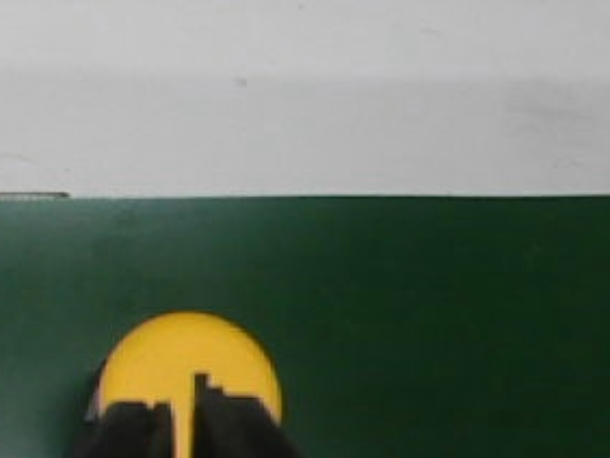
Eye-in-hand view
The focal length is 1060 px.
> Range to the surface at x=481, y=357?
32.0 centimeters
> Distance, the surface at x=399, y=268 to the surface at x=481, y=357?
3.5 centimeters
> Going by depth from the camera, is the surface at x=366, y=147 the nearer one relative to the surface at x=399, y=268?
No
